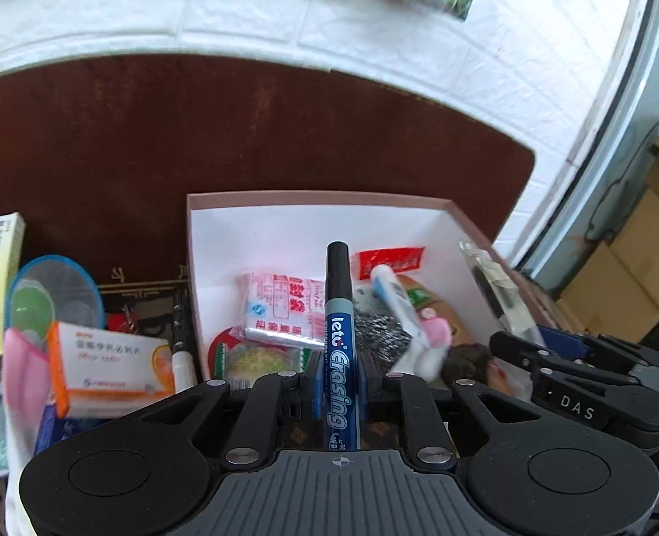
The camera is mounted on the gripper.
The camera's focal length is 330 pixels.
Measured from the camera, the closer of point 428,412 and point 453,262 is point 428,412.
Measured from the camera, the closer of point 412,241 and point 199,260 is point 199,260.
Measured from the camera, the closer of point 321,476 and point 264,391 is point 321,476.
